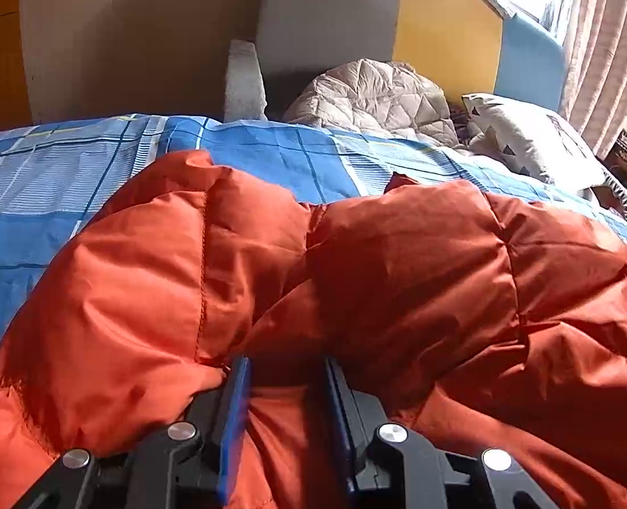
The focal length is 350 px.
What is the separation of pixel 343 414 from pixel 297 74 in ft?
2.989

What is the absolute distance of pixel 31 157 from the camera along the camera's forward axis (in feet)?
0.784

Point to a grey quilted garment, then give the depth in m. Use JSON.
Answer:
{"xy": [374, 96], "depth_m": 0.715}

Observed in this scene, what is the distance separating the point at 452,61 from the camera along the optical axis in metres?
0.874

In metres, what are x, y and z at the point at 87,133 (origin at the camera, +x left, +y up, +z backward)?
(0.215, 0.123, -0.276)

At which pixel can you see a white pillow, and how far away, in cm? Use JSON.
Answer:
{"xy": [527, 136], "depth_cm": 67.7}

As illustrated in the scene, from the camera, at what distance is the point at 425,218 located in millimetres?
120

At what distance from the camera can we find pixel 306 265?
0.400 feet

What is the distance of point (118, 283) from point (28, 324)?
0.124ft

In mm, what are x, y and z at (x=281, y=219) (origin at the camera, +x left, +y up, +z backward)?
(13, 14, -137)

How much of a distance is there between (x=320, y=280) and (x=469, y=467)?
0.075 metres

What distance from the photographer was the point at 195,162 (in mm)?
145

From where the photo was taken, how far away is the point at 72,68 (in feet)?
3.164

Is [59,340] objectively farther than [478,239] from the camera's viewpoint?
No

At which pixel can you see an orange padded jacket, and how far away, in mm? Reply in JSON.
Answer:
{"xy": [397, 289], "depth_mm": 108}

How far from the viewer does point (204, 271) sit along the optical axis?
0.119 meters

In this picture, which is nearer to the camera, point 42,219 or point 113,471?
point 113,471

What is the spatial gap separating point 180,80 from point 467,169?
109.5cm

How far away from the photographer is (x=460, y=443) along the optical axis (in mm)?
83

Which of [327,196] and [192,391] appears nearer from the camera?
[192,391]
